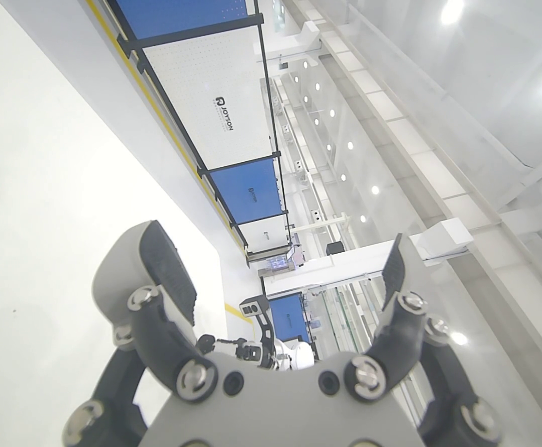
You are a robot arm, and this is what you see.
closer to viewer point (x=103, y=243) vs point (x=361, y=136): Point (x=103, y=243)
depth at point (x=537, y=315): 2.03 m
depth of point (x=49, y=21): 1.06 m
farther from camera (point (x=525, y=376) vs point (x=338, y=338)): Point (x=338, y=338)
